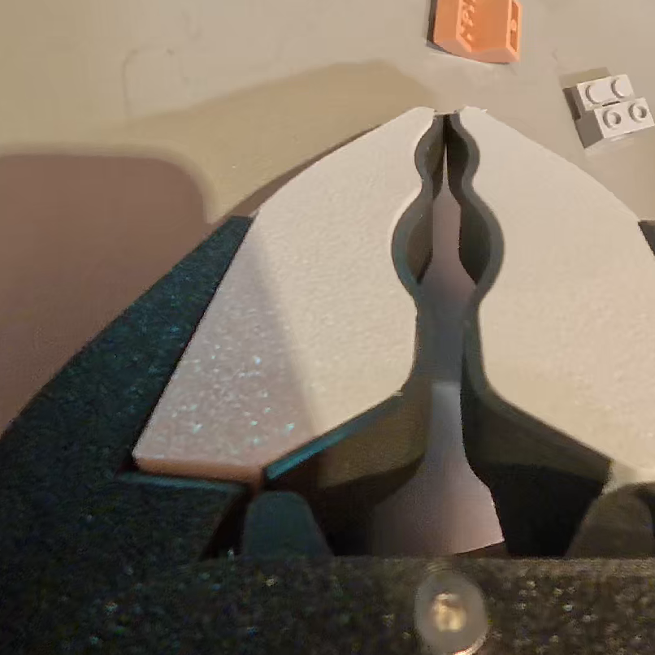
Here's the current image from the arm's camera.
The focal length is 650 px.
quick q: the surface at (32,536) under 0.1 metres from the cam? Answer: yes
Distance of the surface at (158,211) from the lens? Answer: Roughly 0.142 metres from the viewpoint.
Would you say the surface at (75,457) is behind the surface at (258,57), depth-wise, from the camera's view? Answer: no
